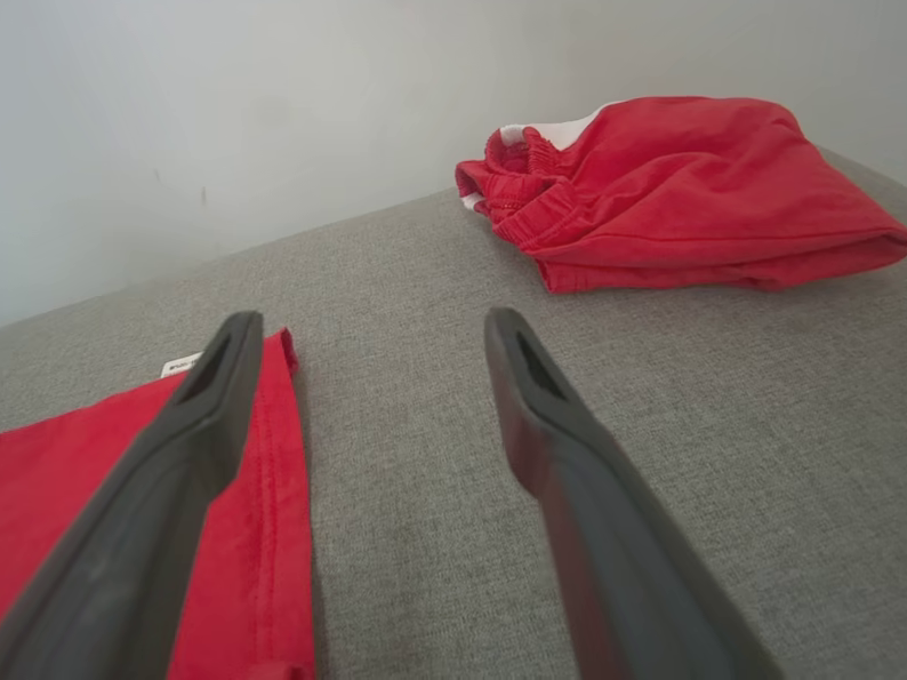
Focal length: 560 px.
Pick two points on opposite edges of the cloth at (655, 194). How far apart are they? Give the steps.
True span ≈ 18.2 cm
Opposite edges: (462, 197), (860, 191)
Span in pixels = √((860 − 462)² + (197 − 191)²) = 398 px
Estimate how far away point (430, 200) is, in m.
0.391
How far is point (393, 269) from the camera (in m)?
0.315
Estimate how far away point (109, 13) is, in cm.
44.2
